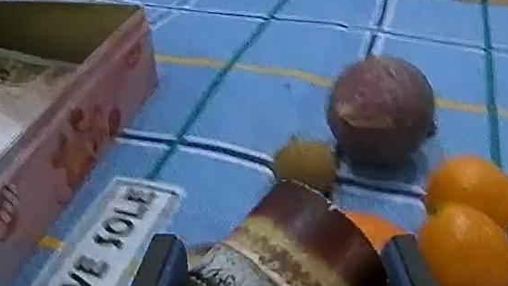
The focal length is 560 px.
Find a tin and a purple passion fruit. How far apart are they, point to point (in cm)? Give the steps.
Tin: pixel (56, 134), depth ≈ 22.5 cm
Purple passion fruit: pixel (381, 105), depth ≈ 23.3 cm
Offset in the image plane ≈ 13.9 cm
Depth offset = 23.3 - 22.5 = 0.8 cm
Distance = √(offset in the image plane² + depth offset²) = √(13.9² + 0.8²) = 13.9 cm
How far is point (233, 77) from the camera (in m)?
0.325
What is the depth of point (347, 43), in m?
0.363
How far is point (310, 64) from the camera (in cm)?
33.6
